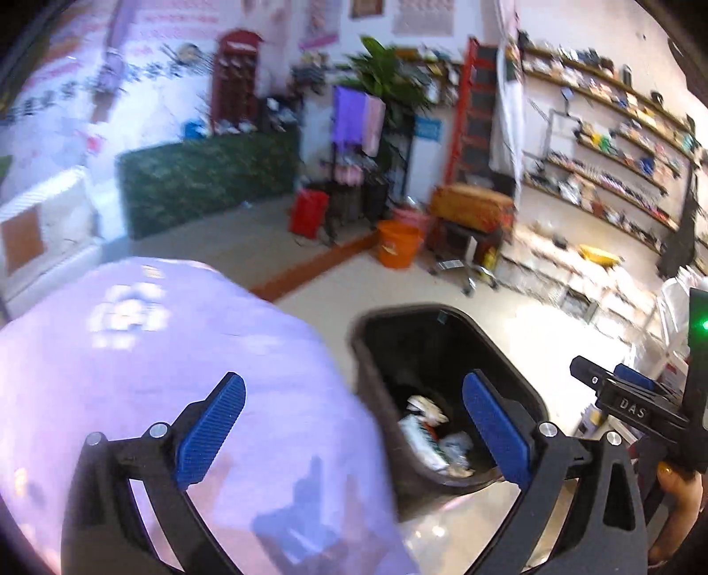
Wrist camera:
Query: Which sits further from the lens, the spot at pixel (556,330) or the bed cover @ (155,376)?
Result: The spot at pixel (556,330)
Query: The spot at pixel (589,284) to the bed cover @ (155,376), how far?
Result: About 215 cm
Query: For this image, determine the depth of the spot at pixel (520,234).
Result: About 162 cm
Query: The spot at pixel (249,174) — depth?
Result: About 230 cm
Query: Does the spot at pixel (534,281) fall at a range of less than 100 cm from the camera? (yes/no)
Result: No
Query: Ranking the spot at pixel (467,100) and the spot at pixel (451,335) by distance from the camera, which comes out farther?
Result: The spot at pixel (467,100)
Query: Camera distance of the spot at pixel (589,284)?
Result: About 135 cm
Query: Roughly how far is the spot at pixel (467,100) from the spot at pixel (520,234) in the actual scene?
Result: About 107 cm
